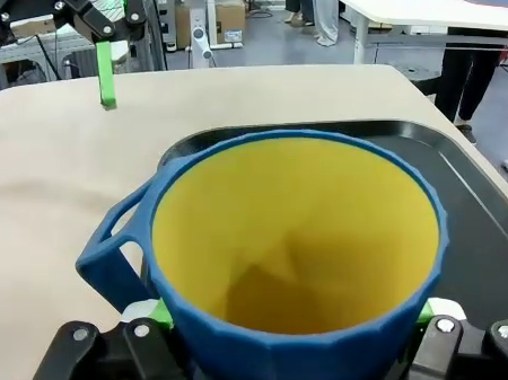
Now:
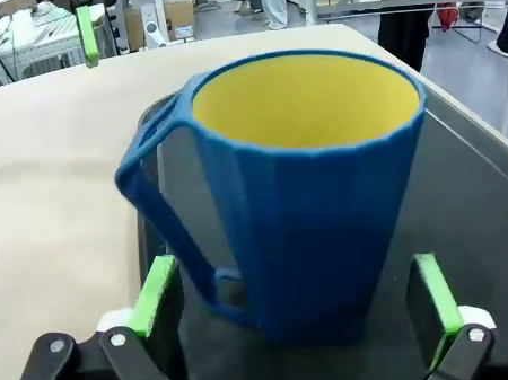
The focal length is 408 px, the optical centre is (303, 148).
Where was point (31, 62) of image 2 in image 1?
[73, 50]
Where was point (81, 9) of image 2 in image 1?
[102, 45]
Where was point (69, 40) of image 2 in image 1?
hidden
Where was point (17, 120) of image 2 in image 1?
[38, 129]
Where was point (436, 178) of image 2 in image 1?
[466, 277]
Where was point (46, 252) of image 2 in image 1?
[44, 294]
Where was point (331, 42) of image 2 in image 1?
[377, 88]
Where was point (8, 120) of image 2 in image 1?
[29, 127]
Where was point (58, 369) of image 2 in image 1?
on the gripper
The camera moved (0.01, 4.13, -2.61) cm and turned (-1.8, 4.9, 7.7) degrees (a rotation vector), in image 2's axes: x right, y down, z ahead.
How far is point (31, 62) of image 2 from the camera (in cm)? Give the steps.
Same point in image 1: (73, 50)
Lens distortion: too large to triangulate
Depth: about 118.1 cm
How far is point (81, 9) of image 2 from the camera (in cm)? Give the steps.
Same point in image 1: (102, 45)
Lens distortion: too large to triangulate
Depth: about 23.0 cm
